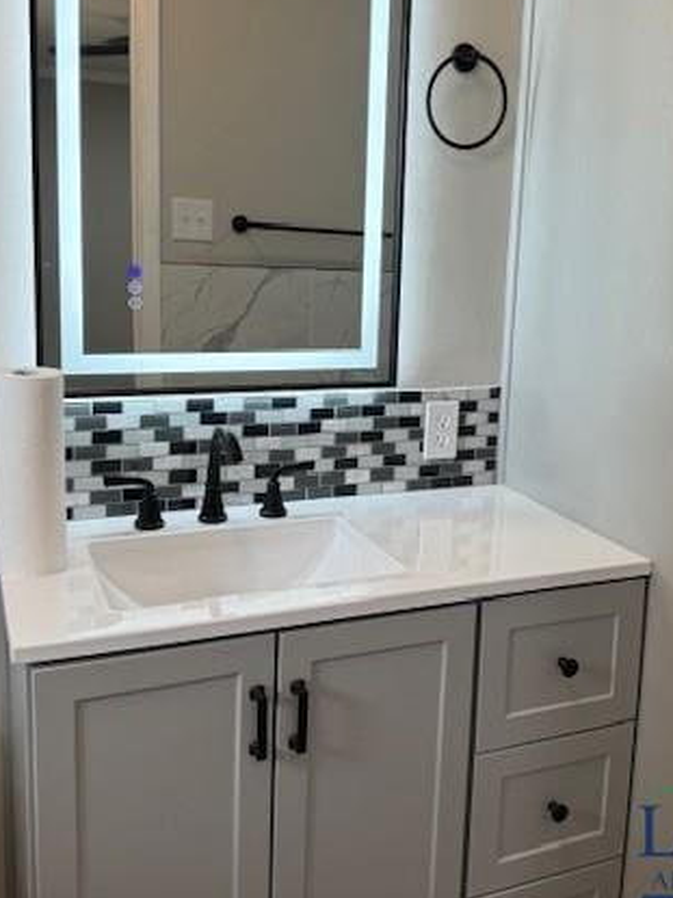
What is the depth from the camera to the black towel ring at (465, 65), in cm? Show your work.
Edge pixels: (465, 41), (465, 151)
Real size parallel to the image plane ≈ 20.5 cm
Apparent size = 151 − 41 = 110 px
Focal length ≈ 960 px
Depth = focal length × real size / apparent size = 960 × 20.5 / 110 = 178.9 cm
